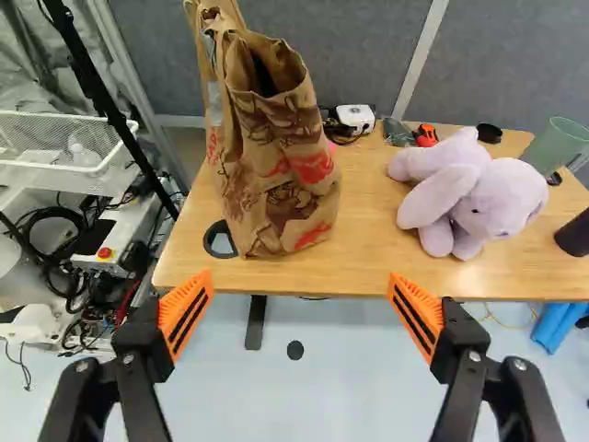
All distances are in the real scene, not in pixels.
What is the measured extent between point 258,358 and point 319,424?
32.4 centimetres

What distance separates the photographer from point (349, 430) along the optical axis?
2.543ft

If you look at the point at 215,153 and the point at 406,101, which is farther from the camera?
the point at 406,101

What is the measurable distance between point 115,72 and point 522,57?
1.714 metres

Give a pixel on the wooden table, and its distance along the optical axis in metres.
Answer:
(369,262), 0.412 metres

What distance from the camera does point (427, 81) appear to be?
687 mm

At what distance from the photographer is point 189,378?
0.852 m

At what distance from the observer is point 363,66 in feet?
2.148

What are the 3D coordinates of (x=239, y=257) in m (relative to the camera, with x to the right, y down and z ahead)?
(-0.113, 0.049, 0.397)

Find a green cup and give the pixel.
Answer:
(558, 145)

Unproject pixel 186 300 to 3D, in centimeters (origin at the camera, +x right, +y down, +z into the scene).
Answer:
(-7.4, 4.5, 14.0)

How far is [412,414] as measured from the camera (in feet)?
2.642

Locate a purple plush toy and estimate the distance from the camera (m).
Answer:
(469,197), 0.343 m

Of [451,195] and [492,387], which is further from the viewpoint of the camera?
[451,195]

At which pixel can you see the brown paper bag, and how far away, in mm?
(275, 171), 291 mm

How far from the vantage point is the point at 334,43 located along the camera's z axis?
2.007ft

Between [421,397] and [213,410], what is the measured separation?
0.785 meters

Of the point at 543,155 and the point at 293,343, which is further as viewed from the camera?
the point at 293,343

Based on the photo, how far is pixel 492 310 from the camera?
105.0 centimetres

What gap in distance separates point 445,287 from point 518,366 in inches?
13.16

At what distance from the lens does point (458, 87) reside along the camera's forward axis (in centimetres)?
70.0
